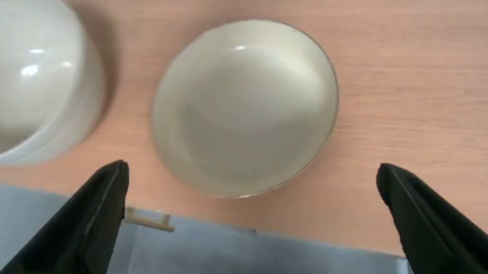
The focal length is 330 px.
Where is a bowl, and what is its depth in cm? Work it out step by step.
Pixel: (247, 99)
Edges: (153, 108), (337, 108)
Size in the image = 337 − 153 = 184 px
Actual size ≈ 16.2 cm
Distance from the camera = focal length × actual size / size in the image = 330 × 16.2 / 184 = 29.1 cm
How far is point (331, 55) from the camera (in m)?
0.29
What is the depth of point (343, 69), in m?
0.29
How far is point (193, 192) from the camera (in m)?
0.28
